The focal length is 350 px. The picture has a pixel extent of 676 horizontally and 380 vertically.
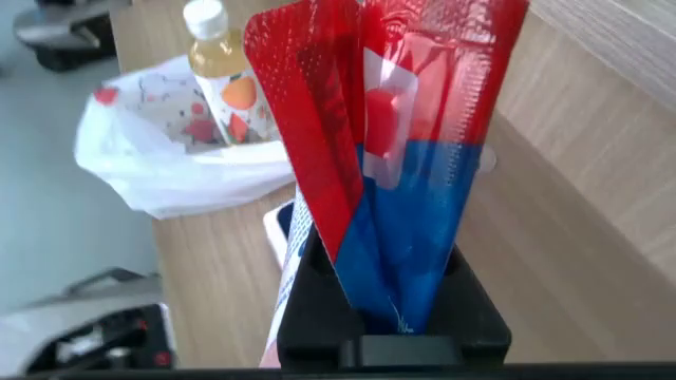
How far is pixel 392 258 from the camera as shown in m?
0.069

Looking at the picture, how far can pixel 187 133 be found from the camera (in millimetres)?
448

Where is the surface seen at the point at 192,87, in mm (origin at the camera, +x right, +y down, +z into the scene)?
(-181, -130, 434)

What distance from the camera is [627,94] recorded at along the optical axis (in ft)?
1.010

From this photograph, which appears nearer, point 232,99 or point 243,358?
point 243,358

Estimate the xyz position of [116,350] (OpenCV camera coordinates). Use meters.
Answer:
(-0.567, 0.416, 0.884)

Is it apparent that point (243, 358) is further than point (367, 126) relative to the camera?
Yes

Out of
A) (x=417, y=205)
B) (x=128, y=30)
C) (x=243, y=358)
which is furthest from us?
(x=128, y=30)

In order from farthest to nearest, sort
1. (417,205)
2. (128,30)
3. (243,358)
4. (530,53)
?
(128,30) > (530,53) > (243,358) > (417,205)

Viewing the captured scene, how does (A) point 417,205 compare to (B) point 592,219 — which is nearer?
(A) point 417,205

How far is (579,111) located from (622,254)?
155 millimetres

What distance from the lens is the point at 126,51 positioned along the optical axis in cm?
55.9

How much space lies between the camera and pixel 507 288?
0.342 m

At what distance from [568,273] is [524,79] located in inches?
8.87

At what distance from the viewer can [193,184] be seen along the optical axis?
373 mm

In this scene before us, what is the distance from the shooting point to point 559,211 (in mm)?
388

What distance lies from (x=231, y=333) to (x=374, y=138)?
32.0 centimetres

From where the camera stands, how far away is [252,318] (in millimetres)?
334

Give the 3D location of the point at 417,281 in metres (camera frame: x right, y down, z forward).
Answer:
(0.016, 0.018, 0.068)

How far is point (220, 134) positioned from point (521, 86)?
38.3 cm

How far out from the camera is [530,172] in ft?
1.370

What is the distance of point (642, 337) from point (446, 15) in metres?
0.411
